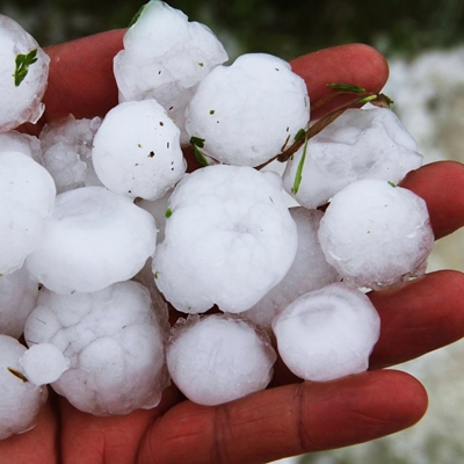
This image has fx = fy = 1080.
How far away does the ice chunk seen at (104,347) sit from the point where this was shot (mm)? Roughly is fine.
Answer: 257
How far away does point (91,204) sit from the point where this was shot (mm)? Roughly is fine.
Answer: 262
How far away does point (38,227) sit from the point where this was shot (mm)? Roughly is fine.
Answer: 248
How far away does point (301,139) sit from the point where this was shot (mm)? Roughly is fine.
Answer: 275
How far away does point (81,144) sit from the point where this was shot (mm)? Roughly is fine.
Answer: 280
